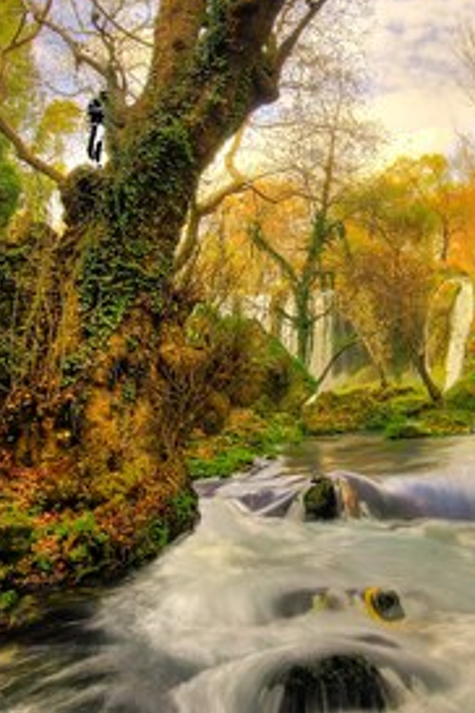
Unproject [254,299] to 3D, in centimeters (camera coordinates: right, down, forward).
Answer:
(89, -279, 3590)

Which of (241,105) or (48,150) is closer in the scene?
(241,105)

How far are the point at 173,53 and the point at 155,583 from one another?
5.80 metres

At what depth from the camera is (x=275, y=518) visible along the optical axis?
9.62 m

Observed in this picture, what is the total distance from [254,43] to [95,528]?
5.57 m

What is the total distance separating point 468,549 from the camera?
8030 millimetres

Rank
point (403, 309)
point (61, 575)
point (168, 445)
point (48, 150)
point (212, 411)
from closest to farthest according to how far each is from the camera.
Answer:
1. point (61, 575)
2. point (168, 445)
3. point (212, 411)
4. point (403, 309)
5. point (48, 150)

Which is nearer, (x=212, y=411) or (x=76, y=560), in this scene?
(x=76, y=560)

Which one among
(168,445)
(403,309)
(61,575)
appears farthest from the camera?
(403,309)

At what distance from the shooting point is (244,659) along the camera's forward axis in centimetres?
546

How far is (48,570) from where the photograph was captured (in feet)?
22.1

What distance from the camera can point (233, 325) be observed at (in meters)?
18.1

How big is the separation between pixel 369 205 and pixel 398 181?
7.53m

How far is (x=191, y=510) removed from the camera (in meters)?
8.47

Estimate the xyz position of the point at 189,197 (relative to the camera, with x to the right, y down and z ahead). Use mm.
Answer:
(-527, -1843, 8770)

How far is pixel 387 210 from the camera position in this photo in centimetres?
3037

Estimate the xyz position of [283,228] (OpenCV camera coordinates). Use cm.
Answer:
(225, -619, 3622)

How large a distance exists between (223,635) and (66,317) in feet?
11.5

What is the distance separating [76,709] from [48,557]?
80.9 inches

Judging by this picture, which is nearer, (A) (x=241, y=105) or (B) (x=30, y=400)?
(B) (x=30, y=400)

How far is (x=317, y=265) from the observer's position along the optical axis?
93.8 ft

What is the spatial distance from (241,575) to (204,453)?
8011mm

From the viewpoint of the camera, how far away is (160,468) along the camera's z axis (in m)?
7.85
